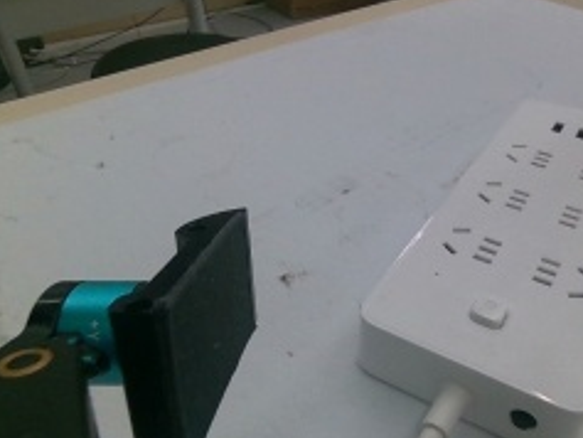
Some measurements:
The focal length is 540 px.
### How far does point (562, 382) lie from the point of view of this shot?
6.3 inches

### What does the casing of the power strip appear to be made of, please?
Hard, glossy plastic

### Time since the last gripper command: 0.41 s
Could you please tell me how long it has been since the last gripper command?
It has been 0.41 s since the last gripper command.

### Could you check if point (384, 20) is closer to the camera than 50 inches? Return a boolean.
true

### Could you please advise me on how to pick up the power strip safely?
Grip it by the sides of its casing rather than pulling on its cord, and keep anything metal away from the sockets.

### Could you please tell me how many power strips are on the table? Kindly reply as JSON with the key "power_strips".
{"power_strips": 1}

